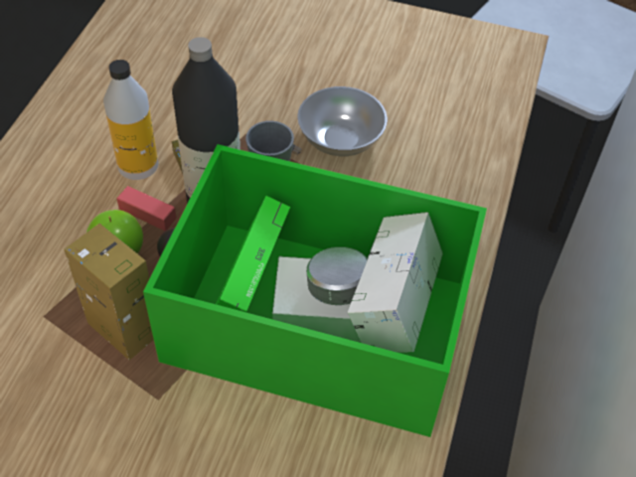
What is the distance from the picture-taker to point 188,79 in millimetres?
1184

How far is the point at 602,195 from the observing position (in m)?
1.677

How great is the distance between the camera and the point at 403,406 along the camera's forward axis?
1127mm

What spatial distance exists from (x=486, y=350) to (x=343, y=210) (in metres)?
1.100

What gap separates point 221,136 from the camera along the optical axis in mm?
1242

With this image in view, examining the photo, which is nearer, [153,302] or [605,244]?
[153,302]

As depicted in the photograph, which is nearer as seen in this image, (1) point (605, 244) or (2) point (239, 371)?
(2) point (239, 371)

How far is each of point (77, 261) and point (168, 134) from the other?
42.9 cm

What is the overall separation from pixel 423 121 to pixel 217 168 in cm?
44.0

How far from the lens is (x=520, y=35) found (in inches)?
65.96

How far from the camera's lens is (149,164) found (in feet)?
4.645

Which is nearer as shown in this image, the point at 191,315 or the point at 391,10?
the point at 191,315

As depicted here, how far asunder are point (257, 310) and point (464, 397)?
1.024 metres

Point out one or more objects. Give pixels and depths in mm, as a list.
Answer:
- block [146,208]: 1354 mm

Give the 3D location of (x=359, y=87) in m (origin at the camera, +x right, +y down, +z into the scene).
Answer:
(0.072, -0.265, 1.575)

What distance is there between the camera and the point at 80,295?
47.18 inches

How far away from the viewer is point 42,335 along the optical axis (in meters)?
1.248

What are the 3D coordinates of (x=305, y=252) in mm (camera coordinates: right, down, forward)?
(-19, 22, 1344)
